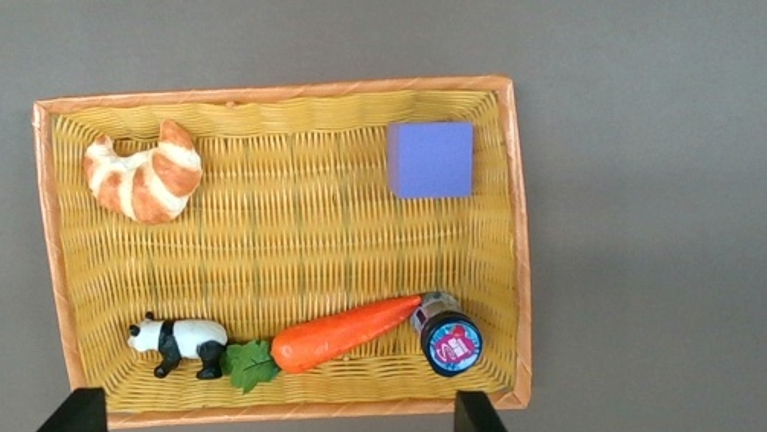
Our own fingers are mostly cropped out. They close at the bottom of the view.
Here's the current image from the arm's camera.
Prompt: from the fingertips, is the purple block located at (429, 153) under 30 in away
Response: yep

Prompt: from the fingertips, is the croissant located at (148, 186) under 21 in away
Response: yep

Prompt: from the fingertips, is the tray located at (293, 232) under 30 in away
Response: yep

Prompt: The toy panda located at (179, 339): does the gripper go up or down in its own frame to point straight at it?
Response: down

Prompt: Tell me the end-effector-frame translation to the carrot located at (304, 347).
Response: left 0.1 in, then down 3.9 in, then forward 14.0 in

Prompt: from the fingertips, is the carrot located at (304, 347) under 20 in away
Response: yep

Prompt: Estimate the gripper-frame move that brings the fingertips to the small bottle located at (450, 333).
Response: right 4.6 in, then down 2.8 in, then forward 12.0 in

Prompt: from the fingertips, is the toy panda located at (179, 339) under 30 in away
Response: yep

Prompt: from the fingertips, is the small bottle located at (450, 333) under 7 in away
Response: nope

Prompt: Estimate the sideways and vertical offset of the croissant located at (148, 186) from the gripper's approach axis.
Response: left 5.2 in, then up 1.8 in

